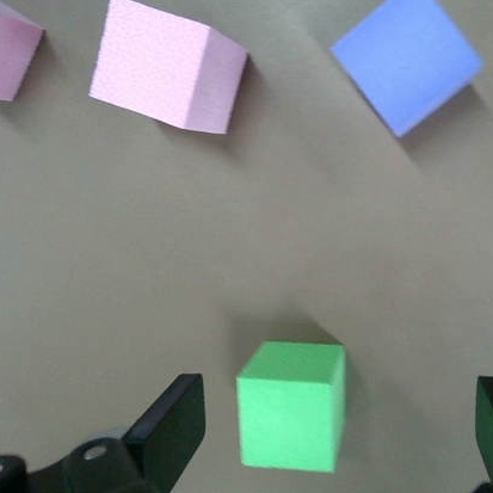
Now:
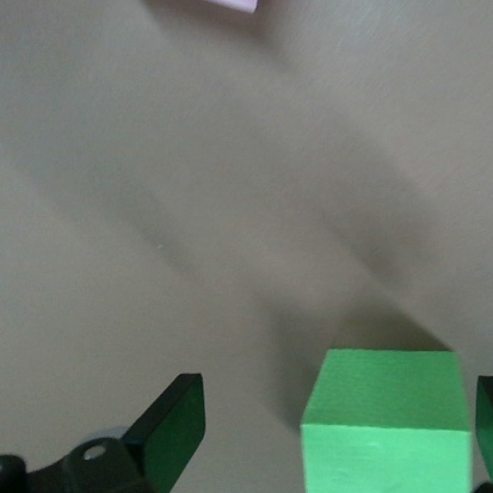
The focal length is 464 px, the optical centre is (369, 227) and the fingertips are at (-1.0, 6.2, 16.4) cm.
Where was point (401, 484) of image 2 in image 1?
[293, 415]
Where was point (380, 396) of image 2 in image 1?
[287, 366]
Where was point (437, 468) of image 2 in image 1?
[313, 406]
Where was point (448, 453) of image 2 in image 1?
[318, 397]
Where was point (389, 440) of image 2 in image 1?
[288, 389]
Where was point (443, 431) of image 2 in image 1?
[316, 384]
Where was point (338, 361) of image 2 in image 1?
[269, 348]
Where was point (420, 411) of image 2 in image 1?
[308, 374]
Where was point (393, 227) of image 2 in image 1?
[305, 266]
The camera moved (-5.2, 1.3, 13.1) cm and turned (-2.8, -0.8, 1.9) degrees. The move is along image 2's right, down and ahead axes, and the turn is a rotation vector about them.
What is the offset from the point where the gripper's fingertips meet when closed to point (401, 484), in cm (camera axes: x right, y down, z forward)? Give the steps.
Same point in image 1: (293, 415)
Lens distortion: small
With the camera's turn undone = (293, 415) rotated by (2.8, 0.8, -1.9) degrees = (307, 391)
Disparity in x = 307 − 401 = -94 px
Pixels from centre = 307 − 369 = -62 px
Depth = (focal length × move right − pixels from centre × move ahead) ÷ disparity = (464 × (-5.2) − (-62) × 13.1) ÷ (-94) = (-2412.8 − (-812.2)) ÷ (-94) = -1600.6 ÷ (-94) = 17.0 cm
Right of the camera = (x − centre x) × depth ÷ focal length = (401 − 369) × 17.0 ÷ 464 = 1.2 cm
Down from the camera = (y − centre y) × depth ÷ focal length = (484 − 227) × 17.0 ÷ 464 = 9.4 cm
From the fingertips = (right, down, depth) − fingertips = (1.2, 9.4, 17.0) − (-1.0, 6.2, 16.4) = (2.2, 3.2, 0.6) cm
If I closed now, would that point be between the fingertips? no
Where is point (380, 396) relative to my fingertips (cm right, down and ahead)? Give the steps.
Same point in image 1: (287, 366)
Lens distortion: small
With the camera's turn undone = (287, 366) rotated by (2.8, 0.8, -1.9) degrees = (299, 344)
Disparity in x = 299 − 380 = -81 px
Pixels from centre = 299 − 369 = -70 px
Depth = (focal length × move right − pixels from centre × move ahead) ÷ disparity = (464 × (-5.2) − (-70) × 13.1) ÷ (-81) = (-2412.8 − (-917)) ÷ (-81) = -1495.8 ÷ (-81) = 18.5 cm
Right of the camera = (x − centre x) × depth ÷ focal length = (380 − 369) × 18.5 ÷ 464 = 0.4 cm
Down from the camera = (y − centre y) × depth ÷ focal length = (396 − 227) × 18.5 ÷ 464 = 6.7 cm
From the fingertips = (right, down, depth) − fingertips = (0.4, 6.7, 18.5) − (-1.0, 6.2, 16.4) = (1.4, 0.5, 2.1) cm
If I closed now, would that point be between the fingertips? no
